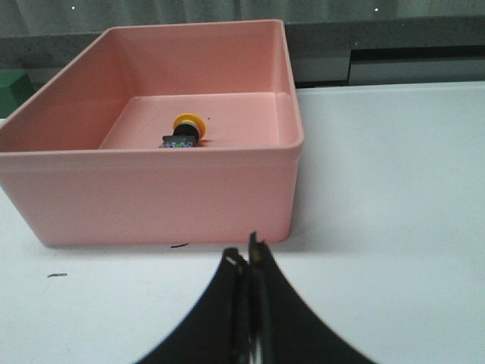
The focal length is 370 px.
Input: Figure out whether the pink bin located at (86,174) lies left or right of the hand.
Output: left
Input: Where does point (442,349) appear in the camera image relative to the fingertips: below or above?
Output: below
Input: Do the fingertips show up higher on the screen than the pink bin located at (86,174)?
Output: no
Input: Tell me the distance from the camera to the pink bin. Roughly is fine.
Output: 27 cm
